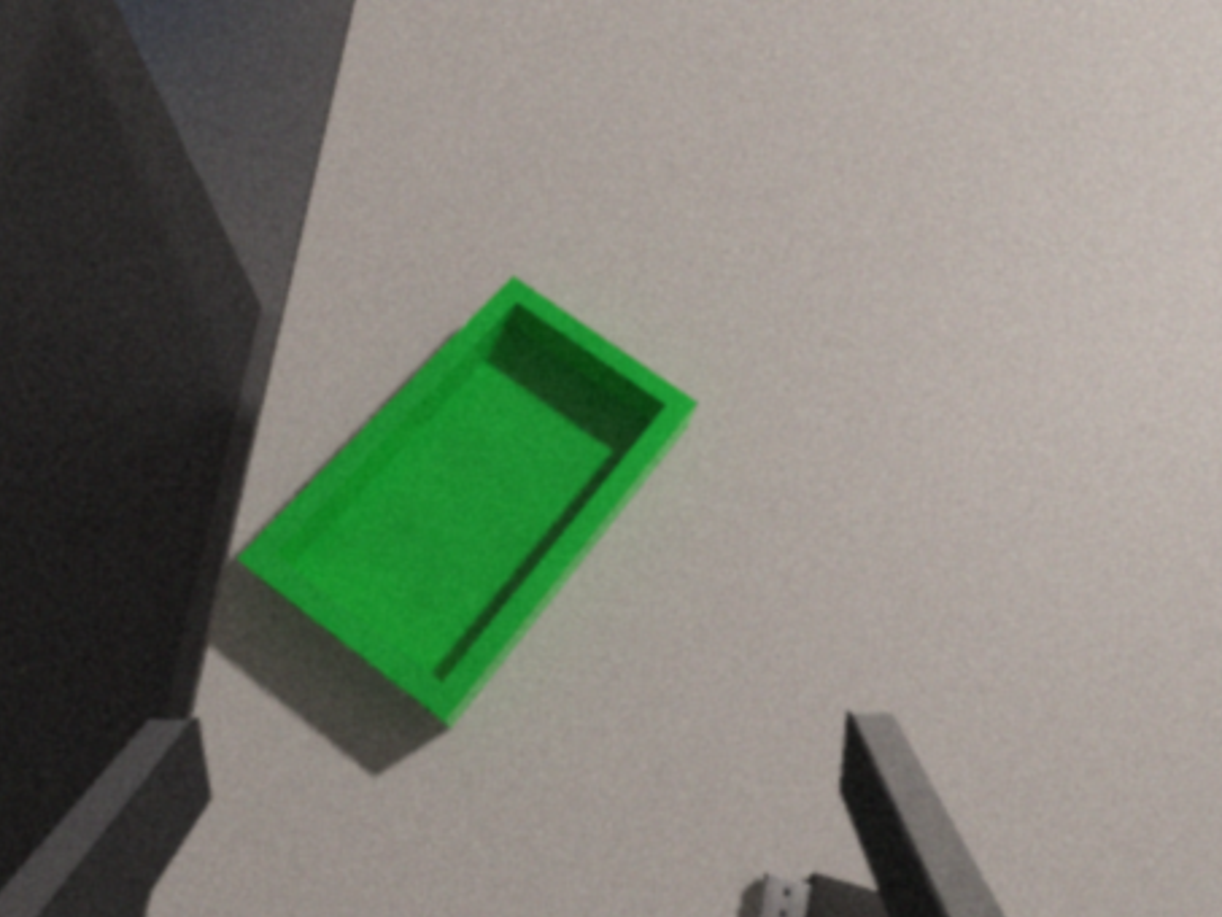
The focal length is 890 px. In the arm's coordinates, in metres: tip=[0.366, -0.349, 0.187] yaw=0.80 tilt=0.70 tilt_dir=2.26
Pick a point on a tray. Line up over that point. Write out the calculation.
Tray: pixel (473, 497)
Going straight down, the gripper lands at: (523, 800)
Gap right in the image ≈ -0.017 m
Gap up in the image ≈ 0.085 m
Image right, in the arm's axes = (cos(yaw), sin(yaw)) = (cos(0.80), sin(0.80)) = (0.697, 0.717)
Image up, in the arm's axes = (-sin(yaw), cos(yaw)) = (-0.717, 0.697)
Move = gap right · image right + gap up · image up = -0.017 · (0.697, 0.717) + 0.085 · (-0.717, 0.697) = (-0.073, 0.047) m
New position = tip + move = (0.366, -0.349) + (-0.073, 0.047) = (0.293, -0.302) m
Length of the move = √((-0.073)² + 0.047²) = 0.087 m
Lined up to begin with (within 0.02 m)? 0.087 ≥ 0.02, so no
